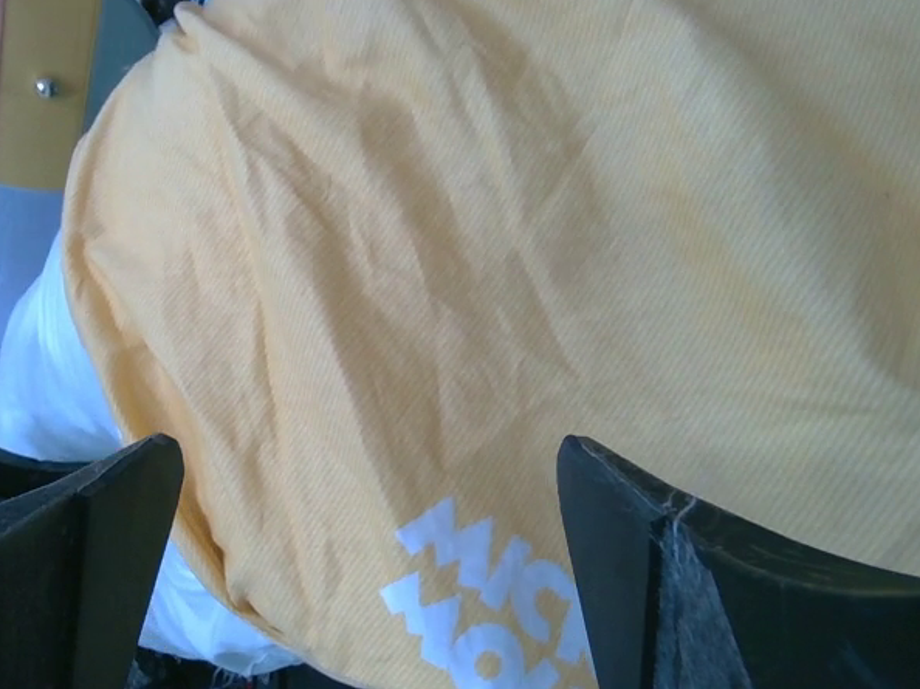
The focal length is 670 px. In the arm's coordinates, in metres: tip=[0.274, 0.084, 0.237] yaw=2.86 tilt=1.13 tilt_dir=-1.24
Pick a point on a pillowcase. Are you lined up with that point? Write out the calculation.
Pillowcase: at (519, 222)
Spot straight below the gripper: (650, 409)
Gap right in the picture ≈ -0.043 m
Gap up in the picture ≈ 0.067 m
Picture right, in the arm's axes = (cos(yaw), sin(yaw)) = (cos(2.86), sin(2.86)) = (-0.961, 0.278)
Picture up, in the arm's axes = (-sin(yaw), cos(yaw)) = (-0.278, -0.961)
Move = gap right × picture right + gap up × picture up = -0.043 × (-0.961, 0.278) + 0.067 × (-0.278, -0.961) = (0.023, -0.076) m
New position = tip + move = (0.274, 0.084) + (0.023, -0.076) = (0.297, 0.008) m
Distance to move = √(0.023² + (-0.076)²) = 0.079 m
Lined up (within 0.02 m)? 0.079 ≥ 0.02, so no
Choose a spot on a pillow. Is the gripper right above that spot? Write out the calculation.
Pillow: at (28, 378)
Spot straight below the gripper: (650, 409)
Gap right in the picture ≈ -0.383 m
Gap up in the picture ≈ -0.001 m
Picture right, in the arm's axes = (cos(yaw), sin(yaw)) = (cos(2.86), sin(2.86)) = (-0.961, 0.278)
Picture up, in the arm's axes = (-sin(yaw), cos(yaw)) = (-0.278, -0.961)
Move = gap right × picture right + gap up × picture up = -0.383 × (-0.961, 0.278) + (-0.001) × (-0.278, -0.961) = (0.368, -0.106) m
New position = tip + move = (0.274, 0.084) + (0.368, -0.106) = (0.642, -0.022) m
Distance to move = √(0.368² + (-0.106)²) = 0.383 m
Lined up (within 0.02 m)? 0.383 ≥ 0.02, so no
